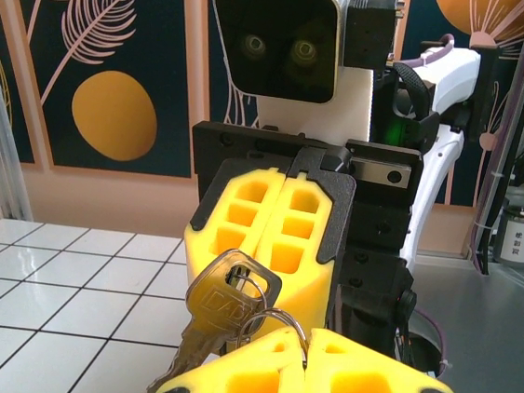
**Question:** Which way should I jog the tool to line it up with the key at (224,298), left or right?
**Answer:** left

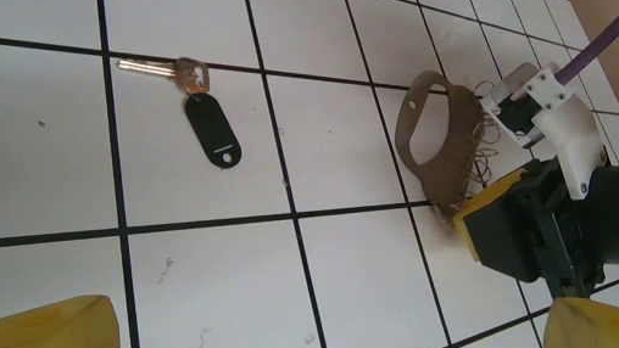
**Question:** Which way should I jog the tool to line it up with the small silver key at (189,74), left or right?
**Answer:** left

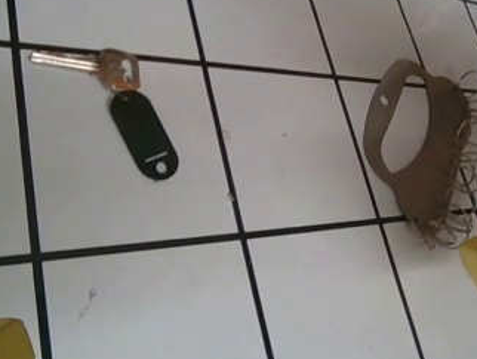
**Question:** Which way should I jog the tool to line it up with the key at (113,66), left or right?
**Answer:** left

